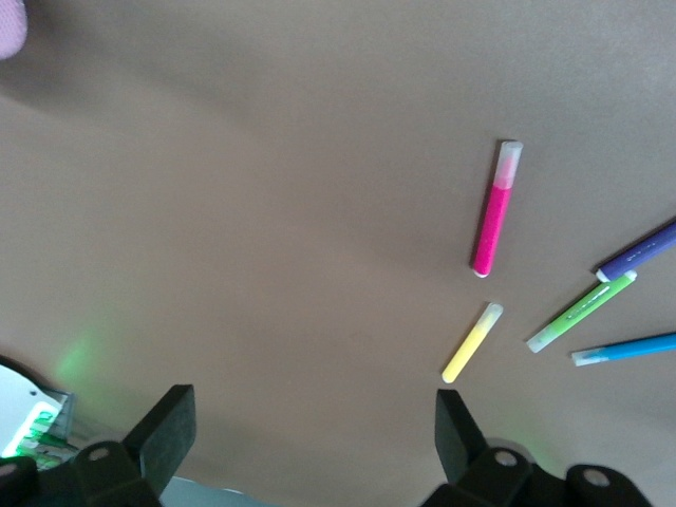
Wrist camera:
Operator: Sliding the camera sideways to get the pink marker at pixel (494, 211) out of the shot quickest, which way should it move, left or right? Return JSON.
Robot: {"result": "left"}
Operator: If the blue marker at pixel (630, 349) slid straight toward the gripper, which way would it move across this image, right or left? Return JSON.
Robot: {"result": "left"}
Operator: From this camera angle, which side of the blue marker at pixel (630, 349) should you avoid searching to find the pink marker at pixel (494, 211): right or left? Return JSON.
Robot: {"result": "right"}
